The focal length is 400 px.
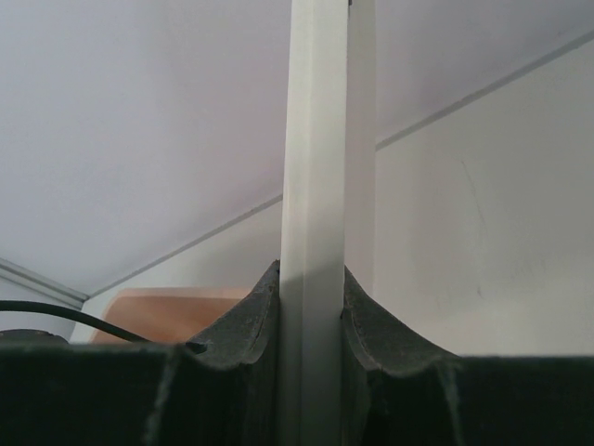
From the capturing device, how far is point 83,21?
479mm

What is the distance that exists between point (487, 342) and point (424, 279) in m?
0.093

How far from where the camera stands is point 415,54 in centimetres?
49.7

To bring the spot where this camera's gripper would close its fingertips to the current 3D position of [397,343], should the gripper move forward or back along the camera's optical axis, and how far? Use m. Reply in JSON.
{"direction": "back", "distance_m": 0.073}

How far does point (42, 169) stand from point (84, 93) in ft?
0.636

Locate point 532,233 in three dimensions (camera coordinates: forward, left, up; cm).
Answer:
(37.1, -22.5, -1.0)

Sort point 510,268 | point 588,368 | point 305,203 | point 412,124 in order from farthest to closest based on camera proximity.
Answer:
point 412,124 > point 510,268 > point 305,203 > point 588,368

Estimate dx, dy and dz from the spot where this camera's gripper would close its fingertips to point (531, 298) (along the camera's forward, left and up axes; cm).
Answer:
(19.1, -20.1, -4.9)

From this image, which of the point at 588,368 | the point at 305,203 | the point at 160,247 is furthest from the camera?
the point at 160,247

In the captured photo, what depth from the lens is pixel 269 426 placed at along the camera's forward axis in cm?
9.3

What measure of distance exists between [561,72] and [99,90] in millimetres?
583

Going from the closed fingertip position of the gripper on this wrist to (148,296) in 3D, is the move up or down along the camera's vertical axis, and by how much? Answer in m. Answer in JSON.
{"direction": "down", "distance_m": 0.070}

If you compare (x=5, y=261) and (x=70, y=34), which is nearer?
(x=70, y=34)

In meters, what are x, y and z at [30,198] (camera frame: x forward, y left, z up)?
(0.724, 0.472, 0.044)

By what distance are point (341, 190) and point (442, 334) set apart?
320mm

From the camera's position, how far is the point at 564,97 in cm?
42.7

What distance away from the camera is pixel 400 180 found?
0.517 meters

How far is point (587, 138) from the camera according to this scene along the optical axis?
1.261 feet

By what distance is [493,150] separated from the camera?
45.0 centimetres

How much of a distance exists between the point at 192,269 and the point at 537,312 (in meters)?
0.558

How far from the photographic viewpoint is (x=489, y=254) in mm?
387

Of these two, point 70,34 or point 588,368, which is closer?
point 588,368

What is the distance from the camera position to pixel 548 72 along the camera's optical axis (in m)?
0.458

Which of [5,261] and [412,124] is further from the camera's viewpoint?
[5,261]

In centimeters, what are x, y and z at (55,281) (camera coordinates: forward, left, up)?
(93.9, 55.6, -13.4)

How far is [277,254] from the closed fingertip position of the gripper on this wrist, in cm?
44.8

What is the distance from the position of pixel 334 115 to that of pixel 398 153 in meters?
0.462
